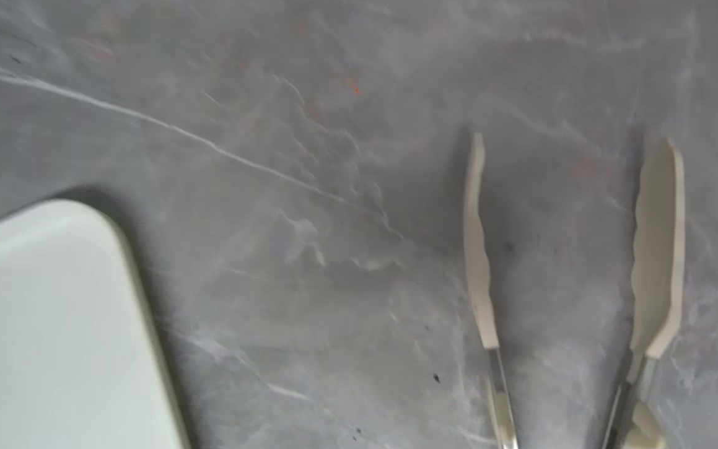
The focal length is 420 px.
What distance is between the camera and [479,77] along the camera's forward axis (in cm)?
22.0

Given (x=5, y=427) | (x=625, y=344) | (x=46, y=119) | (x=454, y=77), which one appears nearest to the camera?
(x=625, y=344)

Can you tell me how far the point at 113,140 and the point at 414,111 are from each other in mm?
168

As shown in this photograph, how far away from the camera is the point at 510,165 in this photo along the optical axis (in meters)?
0.209

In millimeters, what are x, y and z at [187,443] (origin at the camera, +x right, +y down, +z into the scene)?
(-83, 103, 219)

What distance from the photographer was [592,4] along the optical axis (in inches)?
8.36

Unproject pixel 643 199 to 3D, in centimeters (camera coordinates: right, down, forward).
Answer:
(14.0, -1.2, 18.5)

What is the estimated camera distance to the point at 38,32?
0.287 metres

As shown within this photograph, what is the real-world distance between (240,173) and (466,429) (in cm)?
17.3

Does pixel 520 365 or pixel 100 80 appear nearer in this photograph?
pixel 520 365

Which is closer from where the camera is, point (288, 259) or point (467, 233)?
point (467, 233)

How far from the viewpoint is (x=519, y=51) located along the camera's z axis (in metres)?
0.218

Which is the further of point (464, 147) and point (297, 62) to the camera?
point (297, 62)

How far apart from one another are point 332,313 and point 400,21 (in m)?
0.152

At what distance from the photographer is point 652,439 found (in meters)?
0.165

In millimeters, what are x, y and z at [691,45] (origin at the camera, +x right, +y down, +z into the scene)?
(173, -88, 196)

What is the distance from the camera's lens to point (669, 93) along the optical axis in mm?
195

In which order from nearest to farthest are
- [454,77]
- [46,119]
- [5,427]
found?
[454,77]
[5,427]
[46,119]

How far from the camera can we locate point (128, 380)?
23.4cm

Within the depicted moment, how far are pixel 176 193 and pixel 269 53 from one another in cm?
8.8

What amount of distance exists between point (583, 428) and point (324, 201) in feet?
0.554

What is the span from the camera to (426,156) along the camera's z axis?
22.0 cm

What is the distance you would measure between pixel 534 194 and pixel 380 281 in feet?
0.294
